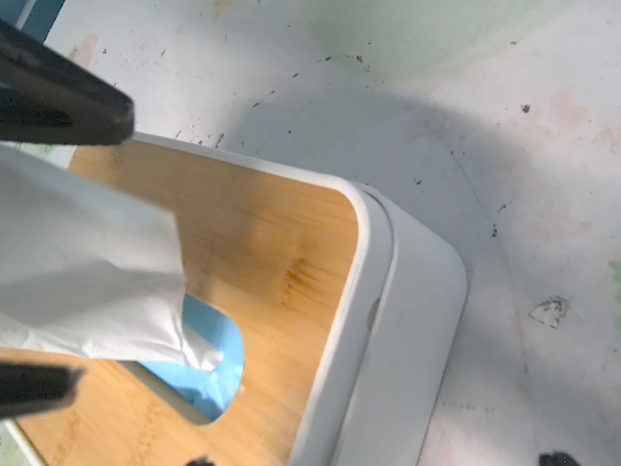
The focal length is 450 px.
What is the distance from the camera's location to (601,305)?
5.32 inches

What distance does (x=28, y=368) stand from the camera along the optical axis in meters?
0.10

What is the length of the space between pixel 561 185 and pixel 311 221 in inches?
3.77

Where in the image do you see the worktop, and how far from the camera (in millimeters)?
[619,219], 137 millimeters

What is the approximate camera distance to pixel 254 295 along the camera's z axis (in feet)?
0.42

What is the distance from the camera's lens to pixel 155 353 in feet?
0.45

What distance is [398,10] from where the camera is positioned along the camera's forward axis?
218 mm

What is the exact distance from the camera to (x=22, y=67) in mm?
102

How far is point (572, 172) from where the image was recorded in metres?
0.15

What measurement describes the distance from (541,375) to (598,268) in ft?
0.12

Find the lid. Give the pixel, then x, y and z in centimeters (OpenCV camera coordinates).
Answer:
(274, 233), at (-0.9, 0.0, 12.9)

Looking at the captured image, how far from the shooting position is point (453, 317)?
157 millimetres

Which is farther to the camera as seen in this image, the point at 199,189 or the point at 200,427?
the point at 199,189

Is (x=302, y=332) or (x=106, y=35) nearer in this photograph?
(x=302, y=332)

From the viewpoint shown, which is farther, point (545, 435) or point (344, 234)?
point (545, 435)

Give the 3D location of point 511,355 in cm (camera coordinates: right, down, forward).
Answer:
(7.1, 4.0, 14.9)

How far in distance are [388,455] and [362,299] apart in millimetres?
58

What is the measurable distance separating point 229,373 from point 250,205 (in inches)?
1.78

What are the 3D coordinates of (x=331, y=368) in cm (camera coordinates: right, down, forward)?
(0.6, 3.0, 10.8)
